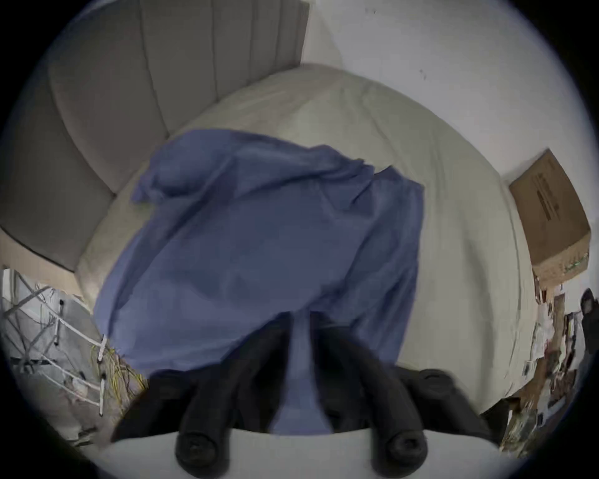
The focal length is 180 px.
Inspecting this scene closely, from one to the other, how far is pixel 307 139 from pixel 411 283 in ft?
0.884

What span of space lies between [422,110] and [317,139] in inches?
25.94

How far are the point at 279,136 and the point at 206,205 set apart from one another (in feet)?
0.548

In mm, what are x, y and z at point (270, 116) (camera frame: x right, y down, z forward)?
(-56, -243, 290)

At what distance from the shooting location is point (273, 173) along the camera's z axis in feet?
0.703

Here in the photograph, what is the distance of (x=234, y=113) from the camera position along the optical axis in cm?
28.6

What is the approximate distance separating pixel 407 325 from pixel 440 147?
51.4cm

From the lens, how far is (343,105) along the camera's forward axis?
13.75 inches

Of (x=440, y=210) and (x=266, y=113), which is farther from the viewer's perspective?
(x=266, y=113)

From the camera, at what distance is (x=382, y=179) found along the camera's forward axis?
0.244m

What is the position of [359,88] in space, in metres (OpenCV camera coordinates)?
(0.203, -0.519, 0.437)

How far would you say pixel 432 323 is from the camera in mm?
174

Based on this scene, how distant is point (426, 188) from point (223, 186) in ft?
1.107

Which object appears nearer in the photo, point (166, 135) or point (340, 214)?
point (340, 214)

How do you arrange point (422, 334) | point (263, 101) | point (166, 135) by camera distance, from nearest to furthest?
point (422, 334) → point (166, 135) → point (263, 101)

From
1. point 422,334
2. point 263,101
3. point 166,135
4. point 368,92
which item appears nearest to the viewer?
point 422,334

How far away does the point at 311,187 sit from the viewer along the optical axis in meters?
0.221

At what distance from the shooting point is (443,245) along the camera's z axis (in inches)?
8.77

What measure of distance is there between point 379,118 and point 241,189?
392mm

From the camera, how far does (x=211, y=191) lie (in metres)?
0.201

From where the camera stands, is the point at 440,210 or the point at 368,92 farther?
the point at 368,92

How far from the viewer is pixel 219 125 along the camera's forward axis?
0.267m

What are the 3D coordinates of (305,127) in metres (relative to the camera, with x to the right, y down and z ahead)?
(0.010, -0.206, 0.282)
